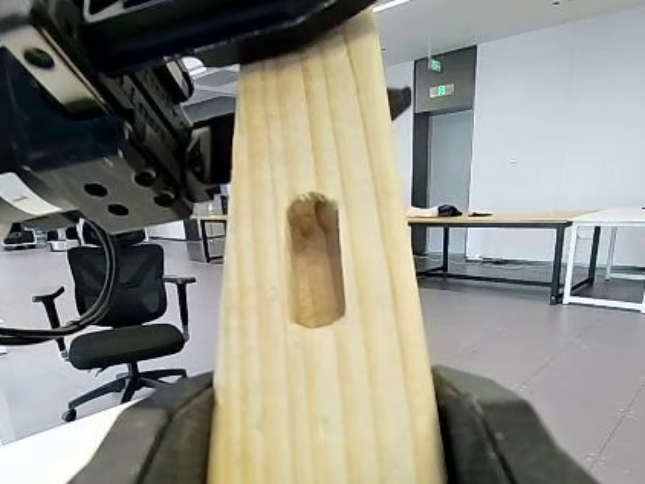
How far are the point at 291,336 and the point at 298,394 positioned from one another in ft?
0.039

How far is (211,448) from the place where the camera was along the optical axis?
7.7 cm

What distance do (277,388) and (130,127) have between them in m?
0.092

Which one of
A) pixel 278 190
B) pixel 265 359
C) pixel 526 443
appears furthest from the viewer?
pixel 278 190

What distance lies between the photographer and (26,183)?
153mm

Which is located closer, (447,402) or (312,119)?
(447,402)

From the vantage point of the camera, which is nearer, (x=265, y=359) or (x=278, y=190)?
(x=265, y=359)

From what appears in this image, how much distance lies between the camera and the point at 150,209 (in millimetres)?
163

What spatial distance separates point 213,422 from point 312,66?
0.093m

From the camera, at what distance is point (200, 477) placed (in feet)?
0.238

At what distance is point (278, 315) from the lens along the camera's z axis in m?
0.090

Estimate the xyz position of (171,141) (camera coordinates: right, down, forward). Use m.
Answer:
(-0.049, -0.032, 0.164)

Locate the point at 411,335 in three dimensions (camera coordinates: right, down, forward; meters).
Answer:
(0.016, 0.017, 0.082)

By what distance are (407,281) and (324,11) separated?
0.081 meters

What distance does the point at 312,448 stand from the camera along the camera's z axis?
0.074 metres

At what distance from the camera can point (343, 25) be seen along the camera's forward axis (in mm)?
137

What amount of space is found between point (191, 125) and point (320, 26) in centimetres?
6.6

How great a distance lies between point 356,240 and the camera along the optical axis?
0.320 ft

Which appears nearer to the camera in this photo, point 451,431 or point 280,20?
point 451,431

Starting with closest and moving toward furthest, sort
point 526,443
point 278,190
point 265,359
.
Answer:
point 526,443
point 265,359
point 278,190

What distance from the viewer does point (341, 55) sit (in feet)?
0.424

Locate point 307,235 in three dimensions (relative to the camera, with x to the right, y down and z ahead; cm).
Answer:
(-0.3, -0.1, 10.9)

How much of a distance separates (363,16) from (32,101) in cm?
9.2
